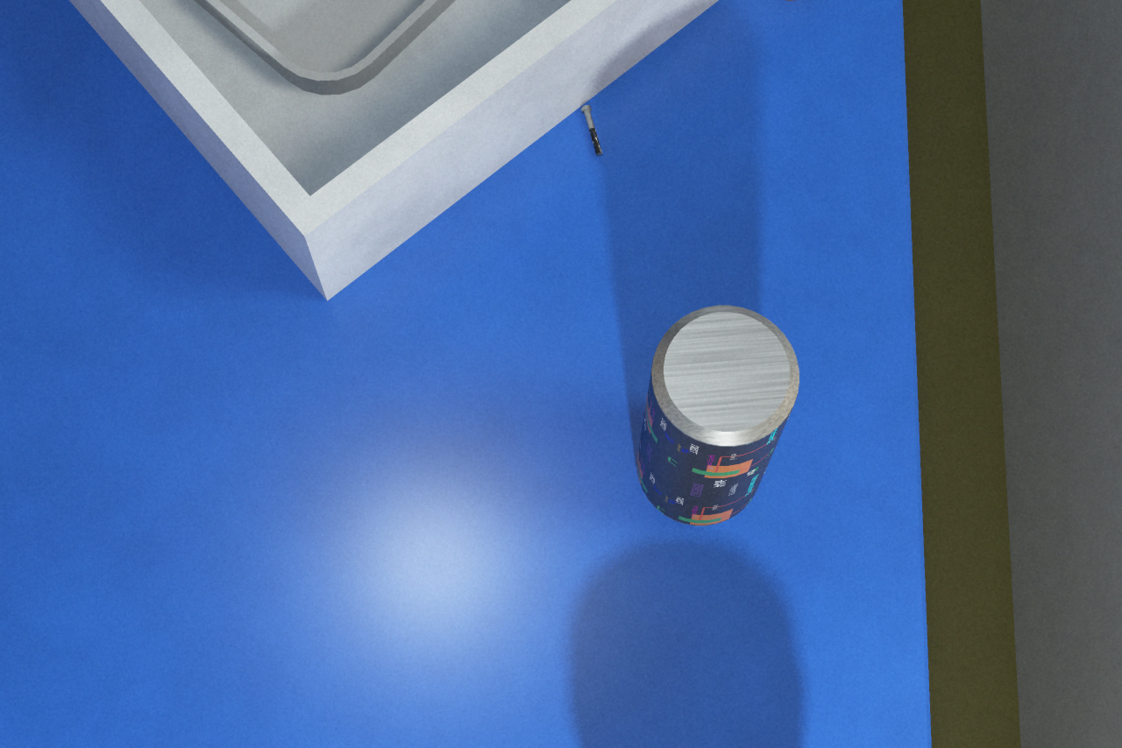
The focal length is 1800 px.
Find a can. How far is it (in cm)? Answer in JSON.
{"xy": [714, 412], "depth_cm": 63.6}
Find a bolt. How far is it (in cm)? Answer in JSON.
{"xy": [592, 129], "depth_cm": 81.3}
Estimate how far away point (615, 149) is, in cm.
81.4
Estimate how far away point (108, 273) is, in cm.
79.5
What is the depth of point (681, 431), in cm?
63.9
